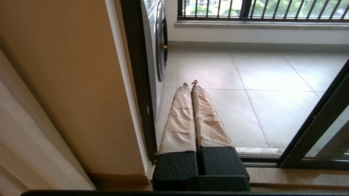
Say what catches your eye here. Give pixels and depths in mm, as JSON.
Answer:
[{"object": "balcony floor", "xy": [245, 76], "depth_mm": 1668}, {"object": "tan wall", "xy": [67, 81], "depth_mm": 514}]

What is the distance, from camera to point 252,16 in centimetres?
203.4

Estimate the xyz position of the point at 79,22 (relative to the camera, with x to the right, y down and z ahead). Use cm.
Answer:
(-21.7, -18.2, 39.8)

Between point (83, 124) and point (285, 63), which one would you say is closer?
point (83, 124)

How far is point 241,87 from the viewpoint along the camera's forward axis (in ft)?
5.096

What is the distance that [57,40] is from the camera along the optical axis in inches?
16.98

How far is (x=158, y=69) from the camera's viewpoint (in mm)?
1026

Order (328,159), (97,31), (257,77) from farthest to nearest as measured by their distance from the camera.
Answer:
1. (257,77)
2. (328,159)
3. (97,31)

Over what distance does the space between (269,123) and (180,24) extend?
1422 mm

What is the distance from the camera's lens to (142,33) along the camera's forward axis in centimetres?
51.2

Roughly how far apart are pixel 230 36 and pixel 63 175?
6.819 feet

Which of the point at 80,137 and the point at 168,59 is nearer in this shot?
the point at 80,137

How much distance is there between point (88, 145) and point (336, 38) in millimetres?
2736

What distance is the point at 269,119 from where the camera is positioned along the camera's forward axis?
129.1 centimetres

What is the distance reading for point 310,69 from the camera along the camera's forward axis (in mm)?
1715

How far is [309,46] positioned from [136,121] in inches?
92.27

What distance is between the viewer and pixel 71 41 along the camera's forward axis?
431 millimetres

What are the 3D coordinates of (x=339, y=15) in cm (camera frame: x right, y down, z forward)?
(187.8, -98.4, 198.3)
